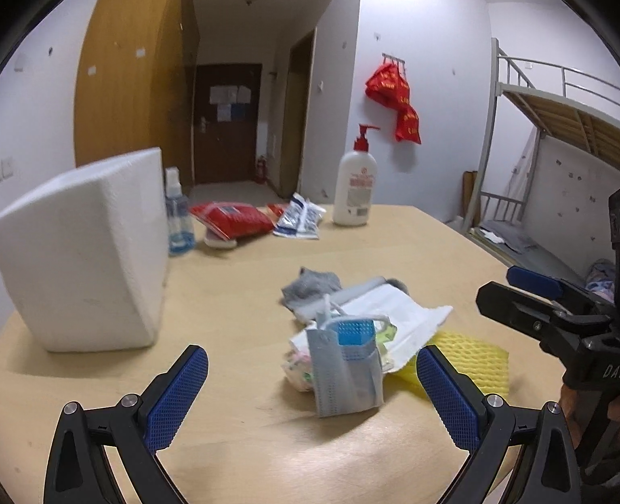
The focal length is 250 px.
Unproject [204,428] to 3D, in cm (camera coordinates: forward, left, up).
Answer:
(13.3, 7.6, -12.4)

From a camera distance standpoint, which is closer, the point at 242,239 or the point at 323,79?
the point at 242,239

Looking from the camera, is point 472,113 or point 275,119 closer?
point 472,113

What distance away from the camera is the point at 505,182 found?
1.766m

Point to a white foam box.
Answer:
[84, 252]

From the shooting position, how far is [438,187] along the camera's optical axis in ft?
6.552

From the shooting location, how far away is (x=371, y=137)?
1.582 meters

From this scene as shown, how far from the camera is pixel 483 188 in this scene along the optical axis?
6.378ft

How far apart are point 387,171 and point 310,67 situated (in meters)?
1.324

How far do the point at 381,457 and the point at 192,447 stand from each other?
0.133 metres

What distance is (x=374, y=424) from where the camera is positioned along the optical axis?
0.483 ft

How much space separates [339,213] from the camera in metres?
0.469

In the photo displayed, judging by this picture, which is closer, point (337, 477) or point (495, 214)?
point (337, 477)

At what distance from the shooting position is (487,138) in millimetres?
1108

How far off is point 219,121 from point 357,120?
280.1cm

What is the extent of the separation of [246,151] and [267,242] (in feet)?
12.617

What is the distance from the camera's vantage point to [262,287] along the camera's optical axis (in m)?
0.290

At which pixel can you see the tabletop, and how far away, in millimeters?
(237, 284), 291 millimeters

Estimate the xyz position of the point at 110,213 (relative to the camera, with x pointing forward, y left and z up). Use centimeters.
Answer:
(12.9, 13.7, 3.0)
